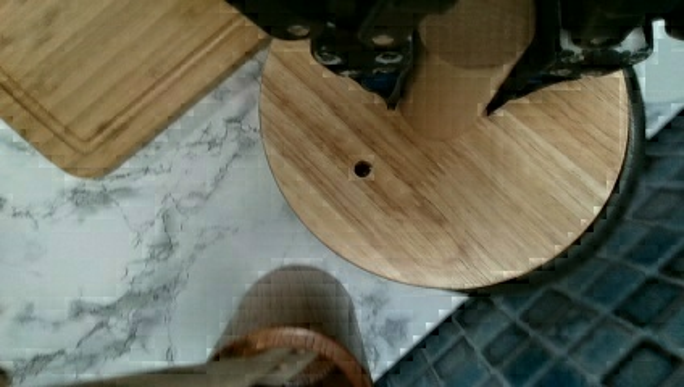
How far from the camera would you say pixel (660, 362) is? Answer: Maybe 22.7 centimeters.
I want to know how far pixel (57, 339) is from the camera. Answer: It's roughly 37.1 centimeters from the lens.
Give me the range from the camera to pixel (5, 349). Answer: Maybe 36.9 centimeters.
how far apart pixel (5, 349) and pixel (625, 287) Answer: 42.6 centimeters
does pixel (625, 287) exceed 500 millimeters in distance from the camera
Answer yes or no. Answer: no
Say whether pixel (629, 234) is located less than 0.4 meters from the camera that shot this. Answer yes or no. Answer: yes
